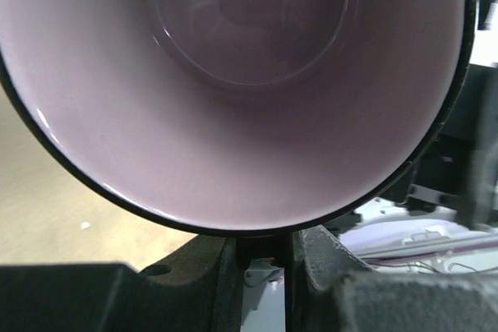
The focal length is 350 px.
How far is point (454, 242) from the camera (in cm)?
77.4
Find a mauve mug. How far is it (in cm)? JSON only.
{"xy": [232, 72], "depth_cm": 14.4}
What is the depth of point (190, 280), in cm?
6.2
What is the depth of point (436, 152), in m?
0.239
